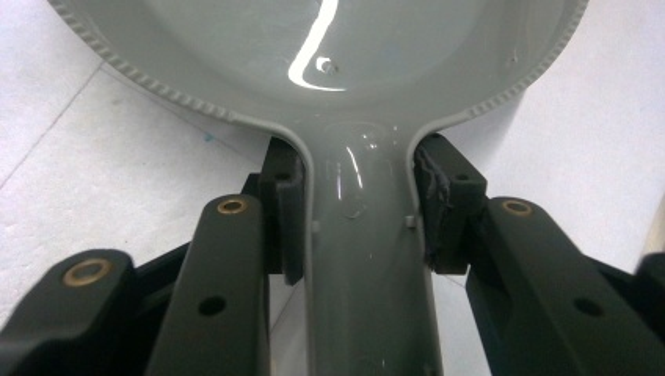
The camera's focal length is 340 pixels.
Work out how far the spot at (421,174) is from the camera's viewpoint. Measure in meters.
0.086 meters
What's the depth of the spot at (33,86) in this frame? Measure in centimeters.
10.5 centimeters
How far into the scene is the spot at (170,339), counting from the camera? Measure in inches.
1.8 inches
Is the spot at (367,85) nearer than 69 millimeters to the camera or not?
no
